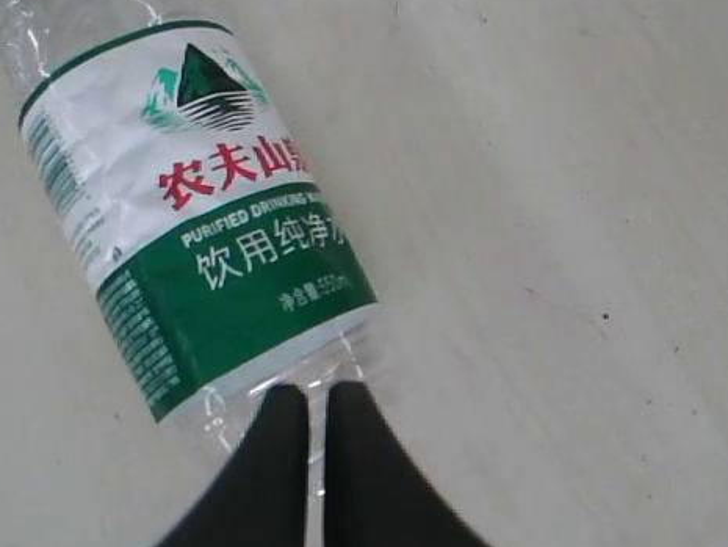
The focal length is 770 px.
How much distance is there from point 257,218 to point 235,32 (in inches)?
4.01

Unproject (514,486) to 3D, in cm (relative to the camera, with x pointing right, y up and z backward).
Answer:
(4.4, -6.2, -23.3)

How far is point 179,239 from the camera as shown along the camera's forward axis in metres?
0.179

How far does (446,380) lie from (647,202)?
0.081 m

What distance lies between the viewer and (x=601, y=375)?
0.235 metres

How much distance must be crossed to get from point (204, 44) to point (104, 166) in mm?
41

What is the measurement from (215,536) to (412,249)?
17.3 cm

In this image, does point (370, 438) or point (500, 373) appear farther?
point (500, 373)

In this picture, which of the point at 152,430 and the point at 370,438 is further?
the point at 152,430

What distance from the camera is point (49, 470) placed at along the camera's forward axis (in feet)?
0.792

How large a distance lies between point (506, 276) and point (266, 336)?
0.093 metres

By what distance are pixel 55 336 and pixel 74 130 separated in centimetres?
8.5

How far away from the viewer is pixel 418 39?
25.2 centimetres

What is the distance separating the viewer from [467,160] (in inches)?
9.67

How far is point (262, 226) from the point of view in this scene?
0.183m

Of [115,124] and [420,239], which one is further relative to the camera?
[420,239]

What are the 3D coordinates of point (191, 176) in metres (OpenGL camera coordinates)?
(-0.041, 0.023, -0.183)

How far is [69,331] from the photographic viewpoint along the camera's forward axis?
247mm

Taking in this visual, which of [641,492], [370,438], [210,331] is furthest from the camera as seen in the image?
[641,492]

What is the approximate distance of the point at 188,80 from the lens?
19.0 centimetres

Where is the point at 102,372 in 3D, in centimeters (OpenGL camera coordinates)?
(-8.3, -3.1, -24.4)

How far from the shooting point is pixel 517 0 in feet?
0.825

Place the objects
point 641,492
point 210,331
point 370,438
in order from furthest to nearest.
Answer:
1. point 641,492
2. point 210,331
3. point 370,438
